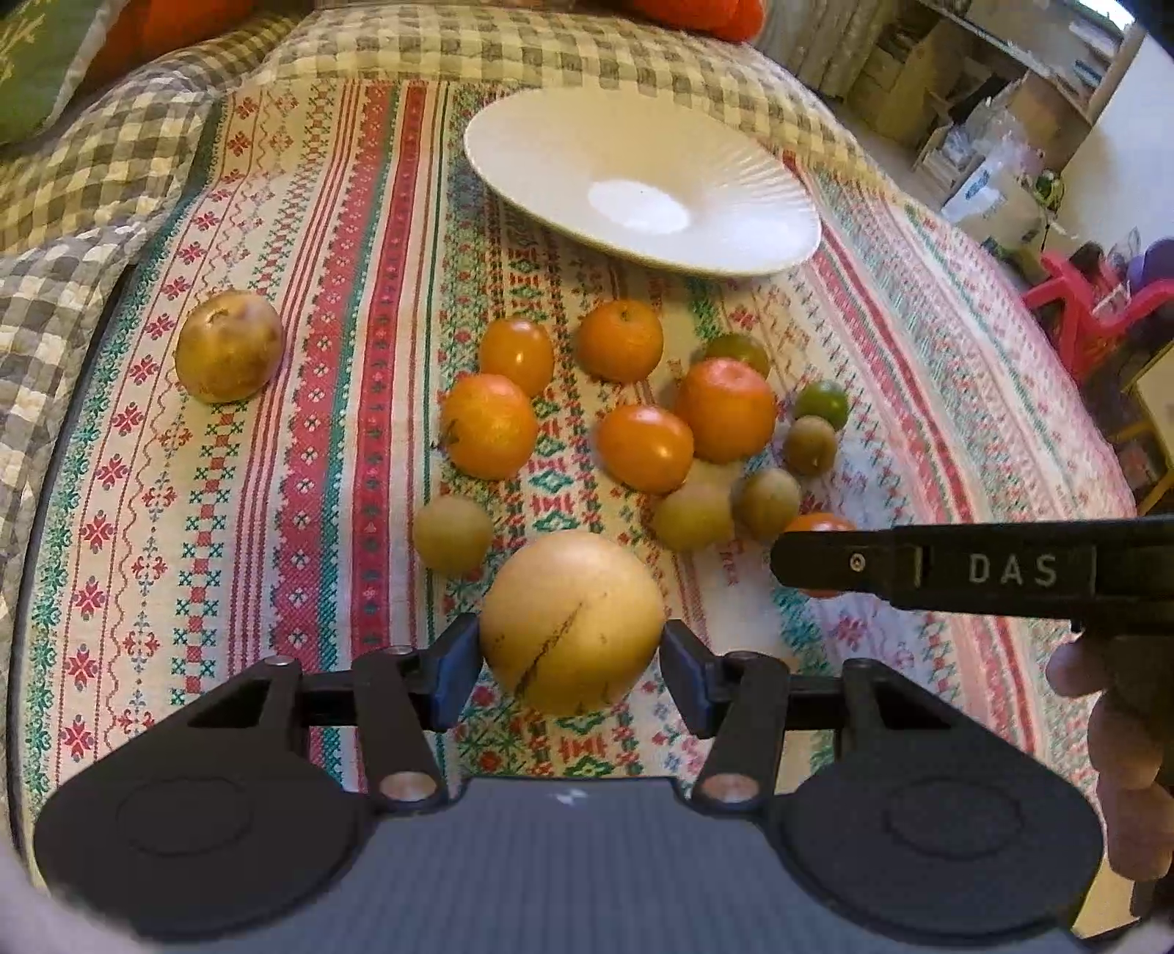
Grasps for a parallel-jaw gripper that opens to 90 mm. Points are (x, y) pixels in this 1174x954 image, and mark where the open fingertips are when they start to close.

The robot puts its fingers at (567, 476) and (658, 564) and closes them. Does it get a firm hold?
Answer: No

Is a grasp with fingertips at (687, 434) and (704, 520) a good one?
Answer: No

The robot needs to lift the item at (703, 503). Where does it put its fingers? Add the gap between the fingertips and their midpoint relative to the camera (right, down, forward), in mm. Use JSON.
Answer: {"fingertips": [[676, 477], [691, 579]], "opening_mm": 43, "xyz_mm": [44, 9, 209]}

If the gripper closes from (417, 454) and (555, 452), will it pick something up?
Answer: Yes

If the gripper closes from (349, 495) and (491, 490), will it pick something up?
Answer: No

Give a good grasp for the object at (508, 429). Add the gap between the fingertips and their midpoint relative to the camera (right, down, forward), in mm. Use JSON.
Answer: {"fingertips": [[413, 440], [559, 452]], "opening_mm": 56, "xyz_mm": [-32, -21, 206]}

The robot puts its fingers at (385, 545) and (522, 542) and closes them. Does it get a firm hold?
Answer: Yes

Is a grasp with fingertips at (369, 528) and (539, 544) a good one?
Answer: Yes

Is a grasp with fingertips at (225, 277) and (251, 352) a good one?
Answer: No

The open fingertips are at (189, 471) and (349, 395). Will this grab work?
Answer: No

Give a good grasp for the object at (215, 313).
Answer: [[167, 406], [307, 328]]

